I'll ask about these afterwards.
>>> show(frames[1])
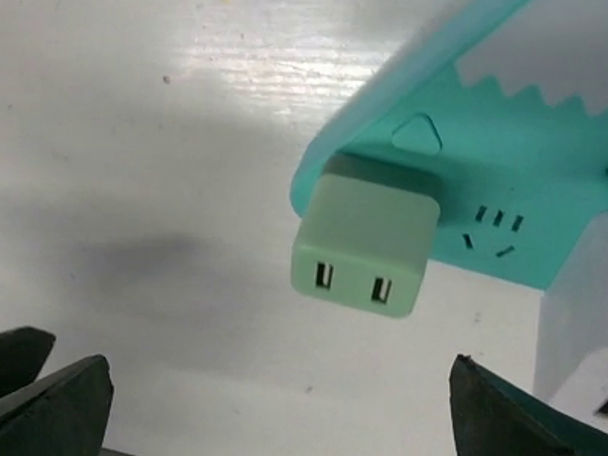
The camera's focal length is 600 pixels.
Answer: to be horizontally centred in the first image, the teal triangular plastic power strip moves left.
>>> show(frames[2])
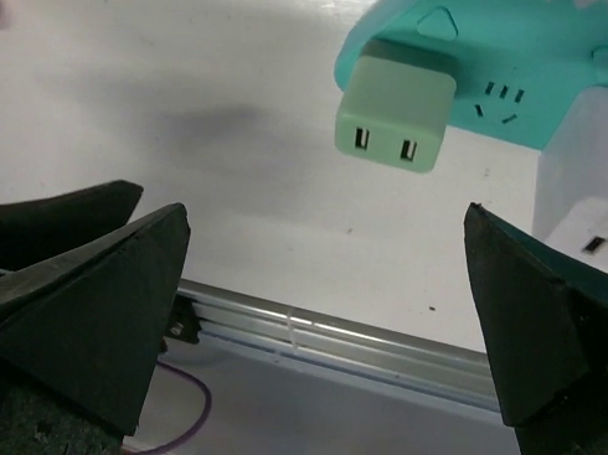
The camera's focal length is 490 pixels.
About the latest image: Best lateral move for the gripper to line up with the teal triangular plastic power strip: right.
